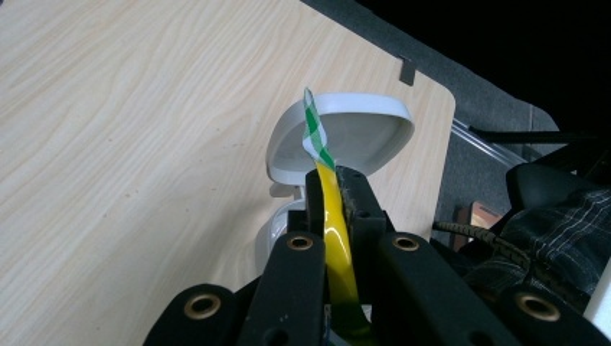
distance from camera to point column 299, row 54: 0.396 m.
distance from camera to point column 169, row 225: 0.266 m.
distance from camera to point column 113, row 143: 0.281 m.
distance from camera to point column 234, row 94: 0.342 m.
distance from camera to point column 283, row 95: 0.362 m.
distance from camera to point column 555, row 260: 0.233 m.
